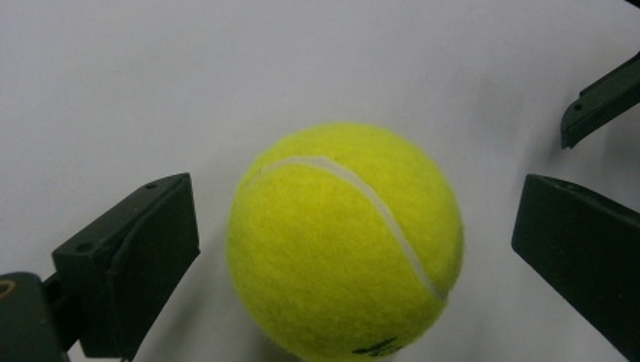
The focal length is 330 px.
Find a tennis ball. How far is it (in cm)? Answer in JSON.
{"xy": [344, 234], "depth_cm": 6.9}
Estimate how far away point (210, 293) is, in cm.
11.5
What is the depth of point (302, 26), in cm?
17.9
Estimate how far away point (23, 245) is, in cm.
10.9
